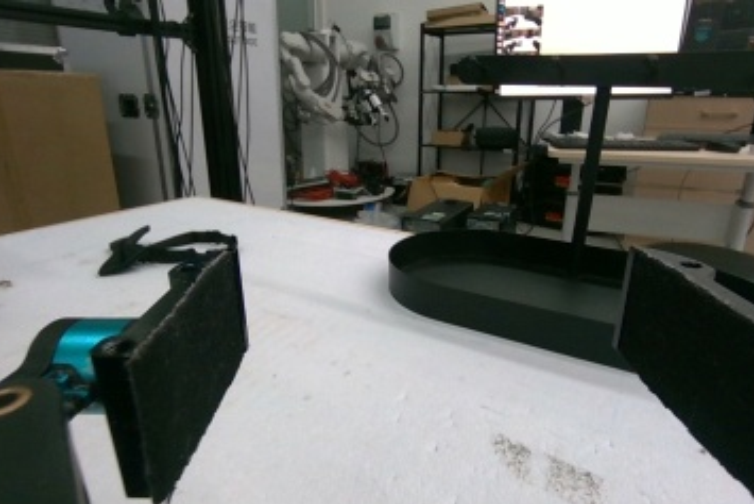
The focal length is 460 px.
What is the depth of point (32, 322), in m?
0.349
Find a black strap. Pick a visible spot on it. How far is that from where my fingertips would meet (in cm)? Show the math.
Where the fingertips would meet: at (418, 281), depth: about 11.2 cm
Black strap: at (130, 254), depth: about 45.6 cm
Ahead = object depth - fingertip depth = 45.6 - 11.2 = 34.4 cm
Right of the fingertips: about -25.8 cm
Down from the fingertips: about -0.7 cm
Total distance = sqrt(ahead^2 + right^2 + down^2) = sqrt(34.4^2 + (-25.8)^2 + (-0.7)^2) = 43.0 cm
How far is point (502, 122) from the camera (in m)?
3.247
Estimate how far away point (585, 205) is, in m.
0.415
